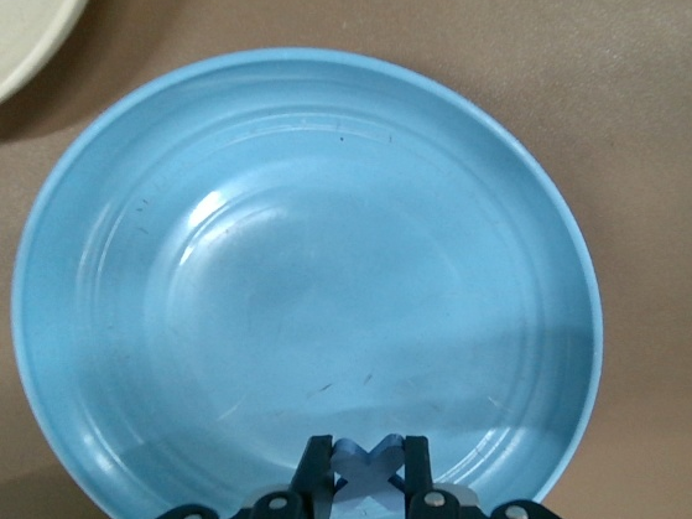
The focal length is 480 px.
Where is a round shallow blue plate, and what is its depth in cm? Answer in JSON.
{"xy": [292, 245], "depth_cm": 17.5}
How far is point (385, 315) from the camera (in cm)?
18.1
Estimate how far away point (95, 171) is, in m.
0.152
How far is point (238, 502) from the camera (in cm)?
19.8
